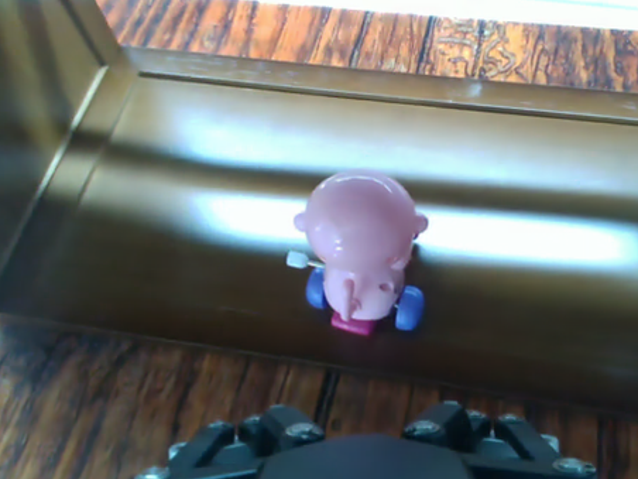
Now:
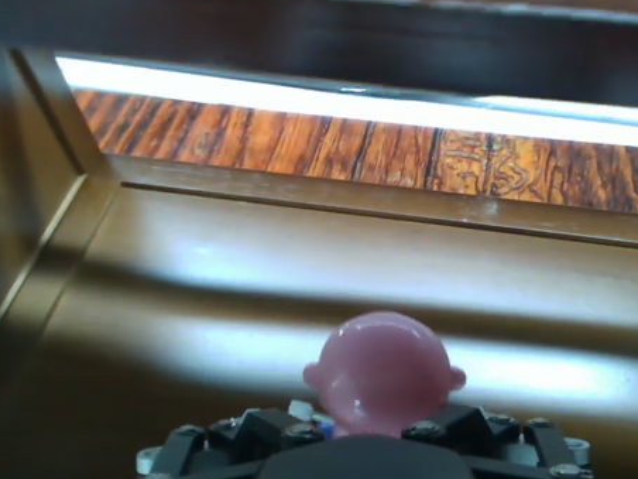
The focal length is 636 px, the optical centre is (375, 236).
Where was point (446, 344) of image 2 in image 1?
[434, 210]
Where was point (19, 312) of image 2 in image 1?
[57, 187]
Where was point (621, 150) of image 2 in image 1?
[606, 33]
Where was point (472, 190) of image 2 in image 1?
[461, 74]
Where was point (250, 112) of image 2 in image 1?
[254, 5]
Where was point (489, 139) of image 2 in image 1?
[480, 25]
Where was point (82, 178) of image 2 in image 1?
[104, 69]
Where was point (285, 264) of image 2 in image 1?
[288, 144]
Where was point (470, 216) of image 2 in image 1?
[455, 97]
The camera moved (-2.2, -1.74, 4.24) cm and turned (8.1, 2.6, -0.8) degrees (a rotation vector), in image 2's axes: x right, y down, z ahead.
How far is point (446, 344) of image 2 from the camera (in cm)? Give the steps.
In image 1: (434, 210)
Lens distortion: small
With the camera's turn undone = (434, 210) rotated by (-8.1, -2.6, 0.8) degrees = (405, 301)
Disparity in y = 301 − 344 = -43 px
Pixels from centre = 301 − 236 = 65 px
Depth = (focal length × move down − pixels from centre × move ahead) ÷ disparity = (636 × (-1.74) − 65 × 4.24) ÷ (-43) = (-1106.64 − 275.6) ÷ (-43) = -1382.24 ÷ (-43) = 32.1 cm
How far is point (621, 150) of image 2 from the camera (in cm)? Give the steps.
In image 1: (606, 33)
Lens distortion: small
With the camera's turn undone = (606, 33) rotated by (-8.1, -2.6, 0.8) degrees = (569, 134)
Disparity in x = 569 − 621 = -52 px
Pixels from centre = 569 − 375 = 194 px
Depth = (focal length × move right − pixels from centre × move ahead) ÷ disparity = (636 × (-2.2) − 194 × 4.24) ÷ (-52) = (-1399.2 − 822.56) ÷ (-52) = -2221.76 ÷ (-52) = 42.7 cm
